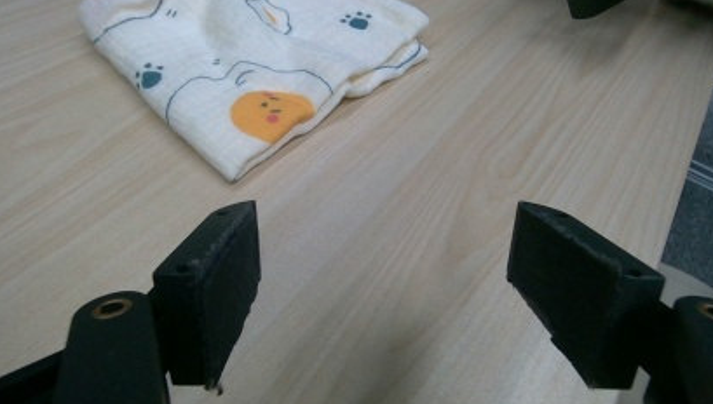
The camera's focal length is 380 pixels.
- What's the 3D distance point x=551, y=286 to the cloth @ x=253, y=72? Tell me briefly.
- 6.4 inches
- The cloth @ x=253, y=72 nearer to the lens than point x=400, y=356? Yes or no?
- no
- Distance to point x=182, y=80 exceeds distance to point x=140, y=218 by how much? Tell me briefly.
- Roughly 1.2 inches farther from the camera.
- distance from camera to point x=281, y=42? Tell me briefly.
- It's about 7.9 inches away.
